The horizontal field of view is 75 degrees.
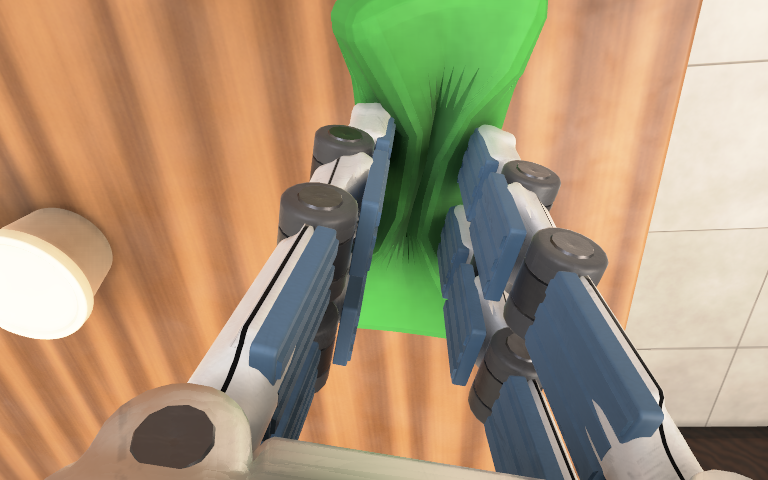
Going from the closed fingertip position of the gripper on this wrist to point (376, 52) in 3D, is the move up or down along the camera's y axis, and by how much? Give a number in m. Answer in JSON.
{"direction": "up", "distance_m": 0.041}

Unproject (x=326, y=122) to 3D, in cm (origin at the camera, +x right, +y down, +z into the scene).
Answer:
(-3.5, -7.2, 30.8)

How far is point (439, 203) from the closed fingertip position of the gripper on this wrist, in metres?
0.015

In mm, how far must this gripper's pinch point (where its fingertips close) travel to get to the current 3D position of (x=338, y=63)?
172

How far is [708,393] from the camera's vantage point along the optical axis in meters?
1.537

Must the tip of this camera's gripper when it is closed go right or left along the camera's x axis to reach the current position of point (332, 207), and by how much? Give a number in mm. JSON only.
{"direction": "left", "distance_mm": 20}

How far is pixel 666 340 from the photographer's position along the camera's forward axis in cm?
143.2

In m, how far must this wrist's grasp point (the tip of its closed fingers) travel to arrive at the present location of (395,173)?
0.016

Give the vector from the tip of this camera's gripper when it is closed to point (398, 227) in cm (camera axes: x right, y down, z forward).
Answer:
(-0.5, 0.3, 1.7)

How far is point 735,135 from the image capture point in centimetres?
110.5

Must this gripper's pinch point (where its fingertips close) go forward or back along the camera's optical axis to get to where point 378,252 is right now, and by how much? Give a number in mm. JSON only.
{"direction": "forward", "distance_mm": 24}

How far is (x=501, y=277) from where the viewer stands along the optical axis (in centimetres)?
10.8

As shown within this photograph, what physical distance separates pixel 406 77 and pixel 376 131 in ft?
0.059

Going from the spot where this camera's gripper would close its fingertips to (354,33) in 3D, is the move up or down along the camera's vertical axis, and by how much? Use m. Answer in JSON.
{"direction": "up", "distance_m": 0.045}

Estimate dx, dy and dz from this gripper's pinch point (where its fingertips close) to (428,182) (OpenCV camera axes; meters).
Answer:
(0.004, -0.010, 0.009)

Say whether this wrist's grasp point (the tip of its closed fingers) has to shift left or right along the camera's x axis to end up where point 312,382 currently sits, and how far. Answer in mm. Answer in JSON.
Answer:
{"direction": "left", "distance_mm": 25}

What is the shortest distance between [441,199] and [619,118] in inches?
7.53

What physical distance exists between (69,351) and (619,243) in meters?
0.448

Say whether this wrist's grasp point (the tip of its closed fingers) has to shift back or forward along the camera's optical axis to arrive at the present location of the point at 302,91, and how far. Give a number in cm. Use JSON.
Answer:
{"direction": "forward", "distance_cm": 15.0}

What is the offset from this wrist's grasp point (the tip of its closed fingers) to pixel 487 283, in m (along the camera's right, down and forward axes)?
(0.012, 0.017, -0.039)
